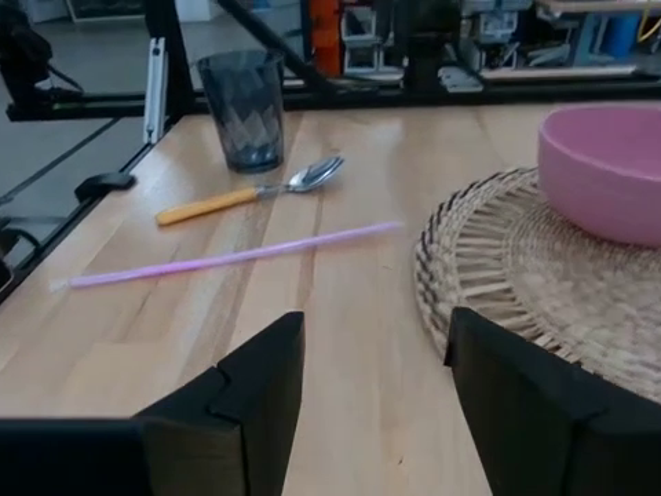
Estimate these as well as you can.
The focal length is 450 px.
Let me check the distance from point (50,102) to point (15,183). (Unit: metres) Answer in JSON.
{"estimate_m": 2.177}
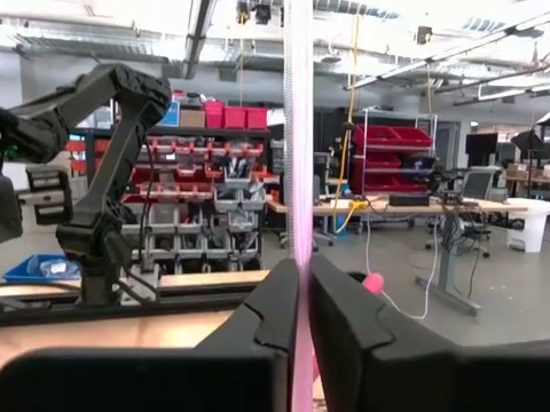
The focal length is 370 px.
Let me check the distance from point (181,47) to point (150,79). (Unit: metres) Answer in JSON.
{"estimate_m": 4.568}
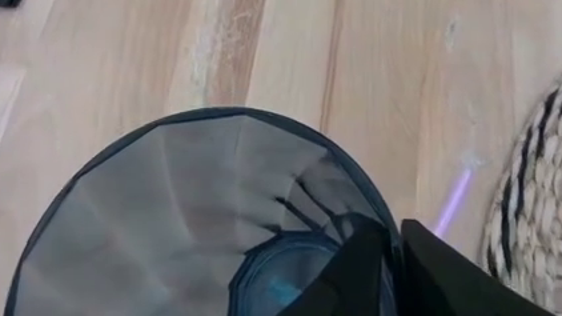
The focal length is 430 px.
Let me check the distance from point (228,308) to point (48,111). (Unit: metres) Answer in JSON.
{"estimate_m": 0.202}
